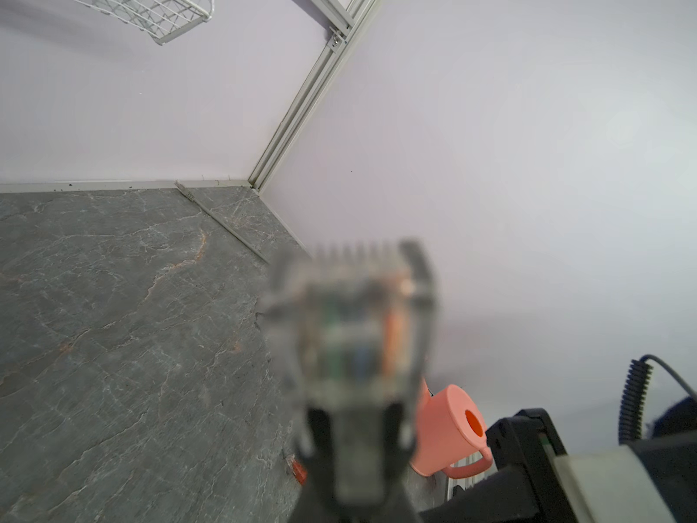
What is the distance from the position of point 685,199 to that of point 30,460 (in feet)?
2.979

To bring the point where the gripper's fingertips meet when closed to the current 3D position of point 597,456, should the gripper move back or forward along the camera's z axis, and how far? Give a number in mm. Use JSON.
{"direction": "forward", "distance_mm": 18}

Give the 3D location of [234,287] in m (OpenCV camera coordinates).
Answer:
(-0.191, 0.040, 0.492)

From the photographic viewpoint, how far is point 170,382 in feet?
1.111

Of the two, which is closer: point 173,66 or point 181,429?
point 181,429

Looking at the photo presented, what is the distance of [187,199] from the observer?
1.811 feet

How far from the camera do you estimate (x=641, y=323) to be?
0.567m

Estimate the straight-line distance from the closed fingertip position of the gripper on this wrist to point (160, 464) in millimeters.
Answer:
298

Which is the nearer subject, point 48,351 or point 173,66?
point 48,351

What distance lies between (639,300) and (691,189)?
19.5 cm

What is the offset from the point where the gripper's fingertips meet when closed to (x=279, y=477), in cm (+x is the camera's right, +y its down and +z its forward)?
(-8.0, 19.0, 25.7)

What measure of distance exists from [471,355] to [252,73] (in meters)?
0.730

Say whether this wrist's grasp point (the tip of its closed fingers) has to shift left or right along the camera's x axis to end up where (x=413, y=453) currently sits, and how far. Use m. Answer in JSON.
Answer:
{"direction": "right", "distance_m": 0.098}

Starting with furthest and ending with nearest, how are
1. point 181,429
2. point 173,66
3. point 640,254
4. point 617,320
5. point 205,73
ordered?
point 617,320
point 640,254
point 205,73
point 173,66
point 181,429

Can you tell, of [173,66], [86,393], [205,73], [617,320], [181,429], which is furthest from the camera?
[617,320]

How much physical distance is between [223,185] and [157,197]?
0.171 meters

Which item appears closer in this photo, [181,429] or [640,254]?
[181,429]

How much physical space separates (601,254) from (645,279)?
0.268ft

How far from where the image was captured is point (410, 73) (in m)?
0.608

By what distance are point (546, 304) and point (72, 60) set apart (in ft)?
2.772

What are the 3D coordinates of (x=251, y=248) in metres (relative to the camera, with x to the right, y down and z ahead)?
(-0.191, -0.025, 0.578)

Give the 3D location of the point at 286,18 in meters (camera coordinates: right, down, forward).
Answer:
(-0.109, -0.399, 0.510)

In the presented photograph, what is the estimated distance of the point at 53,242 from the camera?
0.351m

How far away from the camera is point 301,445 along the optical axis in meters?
0.077

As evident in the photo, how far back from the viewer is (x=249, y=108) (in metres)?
0.597

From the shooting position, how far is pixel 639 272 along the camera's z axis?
1.807ft

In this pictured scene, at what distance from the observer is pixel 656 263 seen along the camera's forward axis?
1.766ft
